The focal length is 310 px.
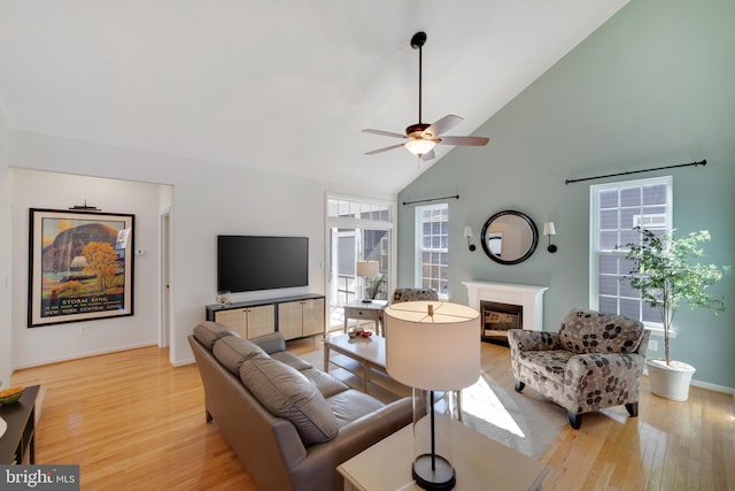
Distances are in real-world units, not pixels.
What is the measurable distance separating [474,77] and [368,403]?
4.09 metres

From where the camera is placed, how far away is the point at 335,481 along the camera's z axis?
4.77 feet

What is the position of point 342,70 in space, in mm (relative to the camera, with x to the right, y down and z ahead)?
(-269, -1902, 3383)

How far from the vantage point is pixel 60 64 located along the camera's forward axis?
260cm

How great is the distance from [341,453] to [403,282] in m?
4.93

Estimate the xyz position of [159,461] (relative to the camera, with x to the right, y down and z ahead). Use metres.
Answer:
(-1.46, 1.51, 2.17)

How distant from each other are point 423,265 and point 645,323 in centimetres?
333

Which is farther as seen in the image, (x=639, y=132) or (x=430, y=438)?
(x=639, y=132)

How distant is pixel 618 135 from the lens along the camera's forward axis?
3.89 metres

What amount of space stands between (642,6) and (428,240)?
13.7ft

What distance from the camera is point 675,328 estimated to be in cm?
350

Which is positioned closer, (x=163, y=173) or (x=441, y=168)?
(x=163, y=173)

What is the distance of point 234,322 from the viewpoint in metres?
3.98

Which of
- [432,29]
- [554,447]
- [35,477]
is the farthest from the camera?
[432,29]

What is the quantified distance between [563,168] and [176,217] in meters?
5.18

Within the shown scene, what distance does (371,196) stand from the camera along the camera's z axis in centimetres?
591

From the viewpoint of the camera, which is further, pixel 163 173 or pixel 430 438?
pixel 163 173

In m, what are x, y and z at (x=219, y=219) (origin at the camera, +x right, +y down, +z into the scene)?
(-1.99, -0.36, 4.19)

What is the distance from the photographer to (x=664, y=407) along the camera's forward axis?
115 inches

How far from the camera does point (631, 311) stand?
3859mm

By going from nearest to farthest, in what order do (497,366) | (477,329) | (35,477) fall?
(477,329), (35,477), (497,366)

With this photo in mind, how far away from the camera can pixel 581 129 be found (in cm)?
418

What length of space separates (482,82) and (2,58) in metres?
4.86
